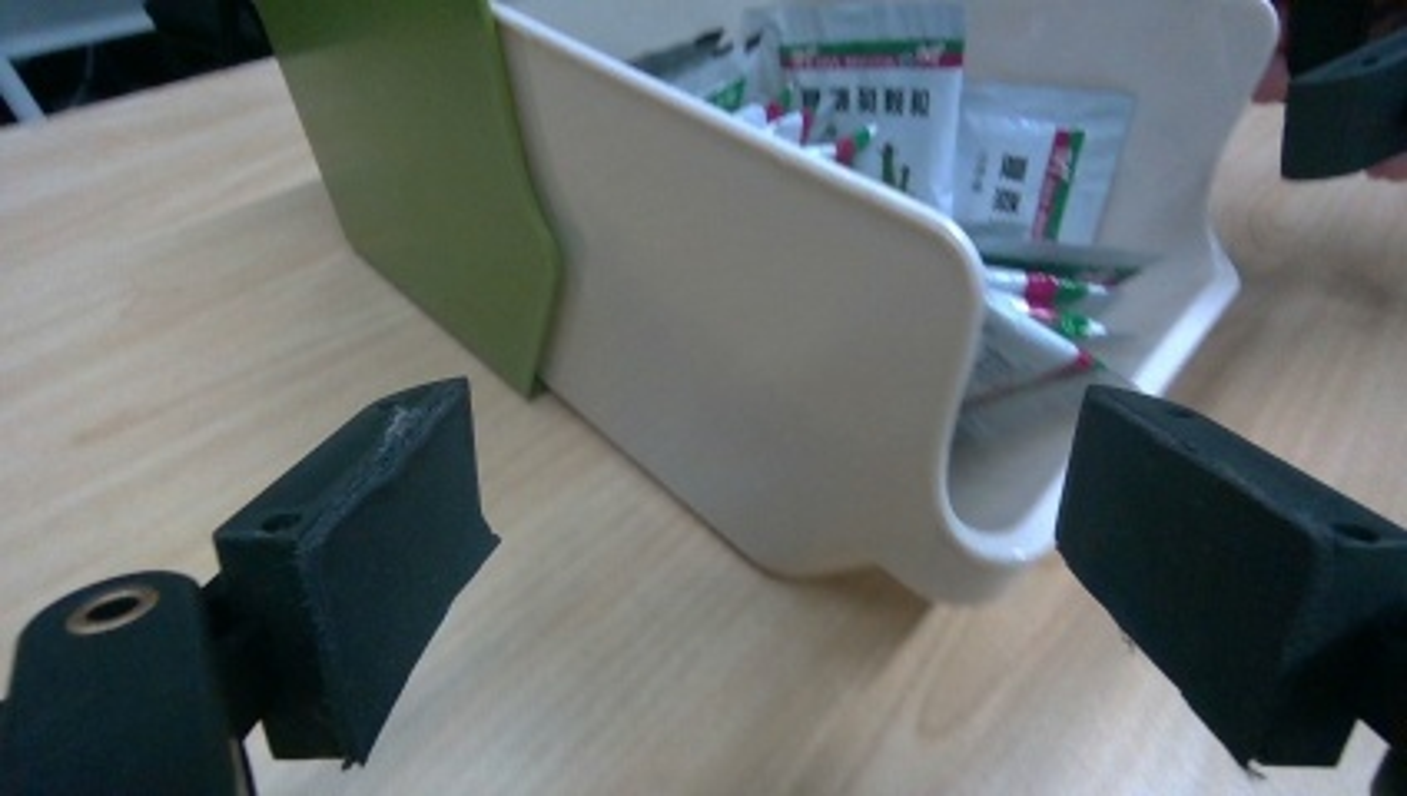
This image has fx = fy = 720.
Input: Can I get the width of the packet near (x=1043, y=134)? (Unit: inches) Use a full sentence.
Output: The estimated width of the packet near (x=1043, y=134) is 1.6 in.
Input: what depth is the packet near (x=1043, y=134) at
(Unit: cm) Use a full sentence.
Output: The packet near (x=1043, y=134) appears at a camera distance of 20.1 cm.
